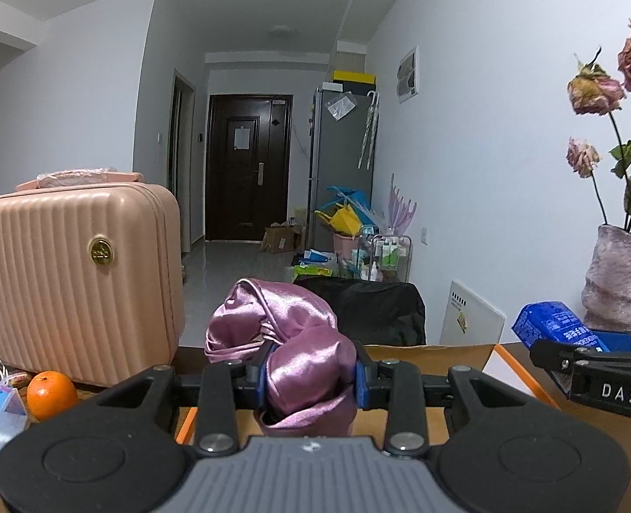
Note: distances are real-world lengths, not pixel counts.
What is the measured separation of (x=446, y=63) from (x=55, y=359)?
185.1 cm

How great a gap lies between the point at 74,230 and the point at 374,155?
110.51 inches

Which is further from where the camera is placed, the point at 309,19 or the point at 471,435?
the point at 309,19

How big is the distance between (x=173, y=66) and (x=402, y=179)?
8.322 feet

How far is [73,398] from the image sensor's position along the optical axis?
25.3 cm

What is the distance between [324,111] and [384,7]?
1.153 metres

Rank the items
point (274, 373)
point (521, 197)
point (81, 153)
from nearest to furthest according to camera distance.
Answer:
point (274, 373) → point (521, 197) → point (81, 153)

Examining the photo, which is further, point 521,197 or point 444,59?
point 444,59

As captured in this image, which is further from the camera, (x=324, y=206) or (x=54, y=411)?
(x=324, y=206)

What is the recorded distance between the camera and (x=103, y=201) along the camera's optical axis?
25.6 centimetres

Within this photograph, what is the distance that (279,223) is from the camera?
459.6cm

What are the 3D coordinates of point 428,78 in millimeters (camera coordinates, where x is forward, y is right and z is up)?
(1614, 653, 1034)

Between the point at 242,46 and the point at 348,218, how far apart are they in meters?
2.923

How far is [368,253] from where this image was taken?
2.007 metres

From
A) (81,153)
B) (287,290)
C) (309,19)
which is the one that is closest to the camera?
(287,290)

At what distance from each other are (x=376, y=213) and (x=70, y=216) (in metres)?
2.587

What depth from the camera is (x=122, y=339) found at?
290mm

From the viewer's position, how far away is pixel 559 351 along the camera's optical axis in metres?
0.149

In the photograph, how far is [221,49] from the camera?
11.864 ft

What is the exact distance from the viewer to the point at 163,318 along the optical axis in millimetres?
335

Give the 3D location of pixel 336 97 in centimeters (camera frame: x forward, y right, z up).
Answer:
(264.9, 18.8, 141.2)

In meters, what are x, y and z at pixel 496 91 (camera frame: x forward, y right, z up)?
(1.003, 0.699, 0.641)

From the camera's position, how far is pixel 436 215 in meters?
1.616
